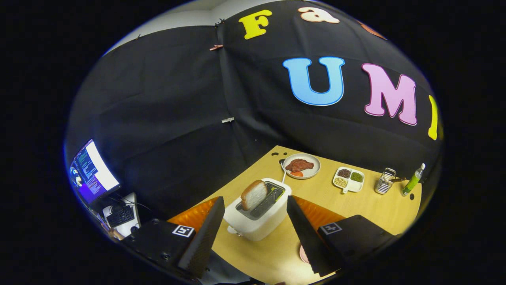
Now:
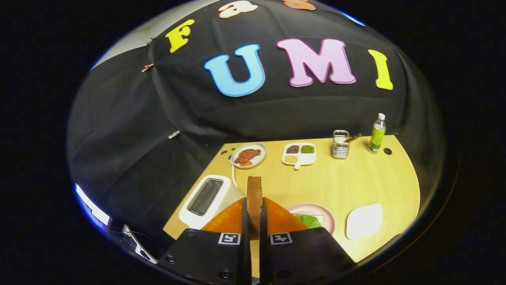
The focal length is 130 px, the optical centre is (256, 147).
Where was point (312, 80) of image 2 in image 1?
[384, 112]
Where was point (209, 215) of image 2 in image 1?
[261, 221]
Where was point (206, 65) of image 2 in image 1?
[285, 63]
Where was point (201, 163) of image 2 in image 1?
[244, 155]
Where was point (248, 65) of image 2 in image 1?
[329, 77]
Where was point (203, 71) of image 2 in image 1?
[280, 68]
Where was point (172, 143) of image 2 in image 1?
[223, 127]
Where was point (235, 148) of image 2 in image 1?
[287, 154]
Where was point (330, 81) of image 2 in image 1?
[397, 118]
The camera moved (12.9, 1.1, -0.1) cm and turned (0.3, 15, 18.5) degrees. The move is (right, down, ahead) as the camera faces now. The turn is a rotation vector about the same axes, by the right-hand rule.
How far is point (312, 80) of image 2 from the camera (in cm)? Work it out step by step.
Match in image 1: (384, 112)
Lens distortion: too large to triangulate
Estimated depth: about 49.5 cm
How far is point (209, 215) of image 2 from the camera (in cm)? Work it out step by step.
Match in image 1: (261, 221)
Lens distortion: too large to triangulate
Estimated depth: about 27.0 cm
